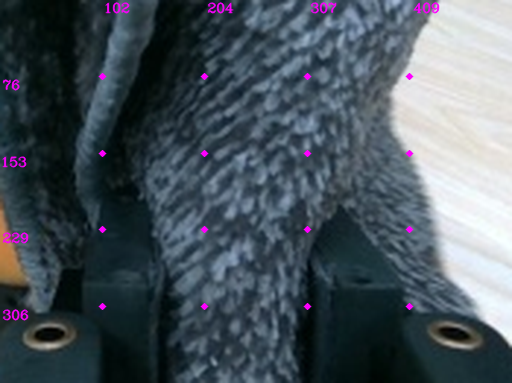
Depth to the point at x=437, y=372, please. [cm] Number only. 6.5
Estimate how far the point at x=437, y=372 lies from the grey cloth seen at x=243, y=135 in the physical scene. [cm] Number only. 3.2
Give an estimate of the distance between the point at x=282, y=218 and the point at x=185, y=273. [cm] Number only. 1.3
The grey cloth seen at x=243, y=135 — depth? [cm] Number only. 7.5
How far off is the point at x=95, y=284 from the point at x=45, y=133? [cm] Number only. 2.6
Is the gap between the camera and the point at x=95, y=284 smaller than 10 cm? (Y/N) Y.
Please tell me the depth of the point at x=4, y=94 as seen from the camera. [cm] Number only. 8.0
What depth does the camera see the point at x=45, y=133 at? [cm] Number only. 8.4
